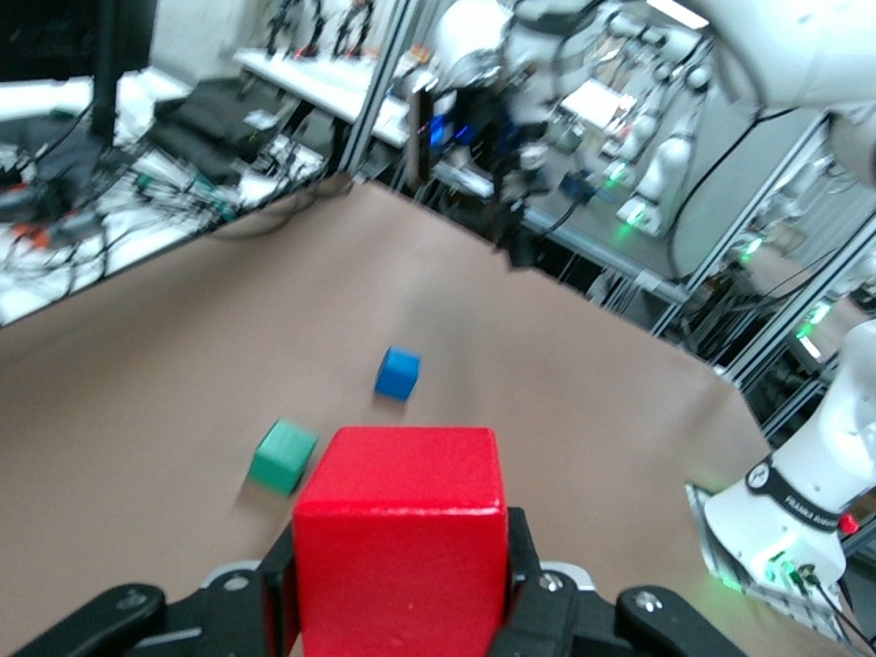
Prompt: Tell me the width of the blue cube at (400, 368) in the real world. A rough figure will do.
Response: Approximately 0.05 metres.

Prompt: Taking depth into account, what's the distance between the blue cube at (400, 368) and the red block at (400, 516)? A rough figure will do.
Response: I'd say 0.63 metres.

